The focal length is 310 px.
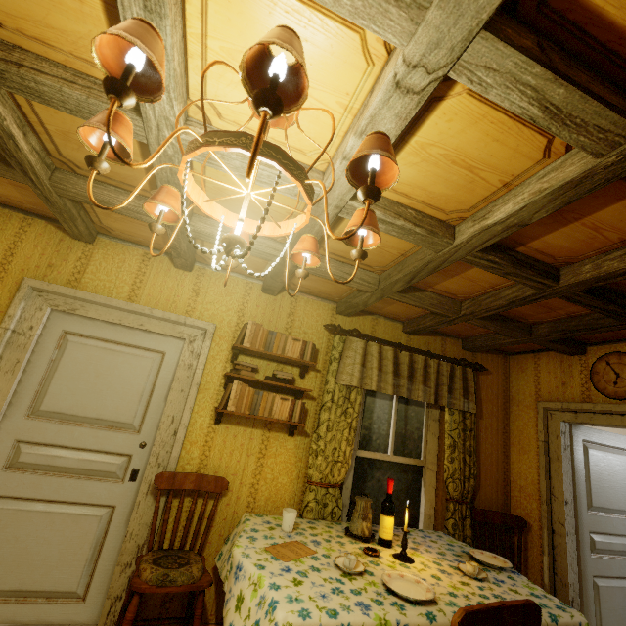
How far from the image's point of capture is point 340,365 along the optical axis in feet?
10.0

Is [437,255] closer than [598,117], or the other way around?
[598,117]

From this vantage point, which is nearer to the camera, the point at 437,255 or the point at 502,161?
the point at 502,161

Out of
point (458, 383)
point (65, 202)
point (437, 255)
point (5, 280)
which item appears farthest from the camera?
point (458, 383)

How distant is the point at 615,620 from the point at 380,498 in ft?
7.79

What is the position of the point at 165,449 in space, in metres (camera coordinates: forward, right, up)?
(2.61, -1.23, -1.14)

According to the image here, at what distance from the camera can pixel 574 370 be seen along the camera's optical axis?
3.31 m

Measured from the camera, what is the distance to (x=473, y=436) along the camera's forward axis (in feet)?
11.3

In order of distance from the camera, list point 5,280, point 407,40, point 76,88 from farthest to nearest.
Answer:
1. point 5,280
2. point 76,88
3. point 407,40

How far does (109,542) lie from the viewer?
239 cm

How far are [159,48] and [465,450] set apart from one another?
3914mm

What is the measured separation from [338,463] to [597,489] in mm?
2734

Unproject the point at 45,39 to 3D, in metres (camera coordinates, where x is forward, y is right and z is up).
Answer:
(1.22, -1.04, 1.07)

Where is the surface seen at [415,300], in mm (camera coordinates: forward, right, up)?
(2721, 888, 106)

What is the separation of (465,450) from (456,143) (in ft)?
10.4

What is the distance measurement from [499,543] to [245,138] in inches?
178

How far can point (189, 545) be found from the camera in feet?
8.24

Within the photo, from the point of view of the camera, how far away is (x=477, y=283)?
2455mm

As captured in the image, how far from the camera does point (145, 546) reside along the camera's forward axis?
2377mm

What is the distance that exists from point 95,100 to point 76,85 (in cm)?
9

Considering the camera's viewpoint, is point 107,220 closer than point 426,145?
No

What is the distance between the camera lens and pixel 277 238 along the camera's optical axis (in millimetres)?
2352

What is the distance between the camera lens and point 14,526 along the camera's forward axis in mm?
2242
